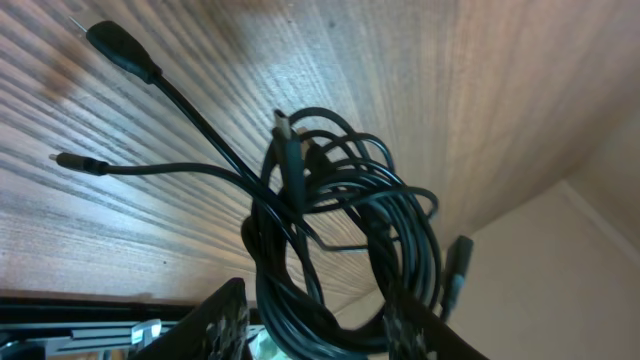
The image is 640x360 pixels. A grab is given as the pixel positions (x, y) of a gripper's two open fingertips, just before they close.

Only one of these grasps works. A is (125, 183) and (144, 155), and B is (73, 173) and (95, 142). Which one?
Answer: B

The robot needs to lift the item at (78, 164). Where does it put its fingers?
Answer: [[77, 172], [95, 144]]

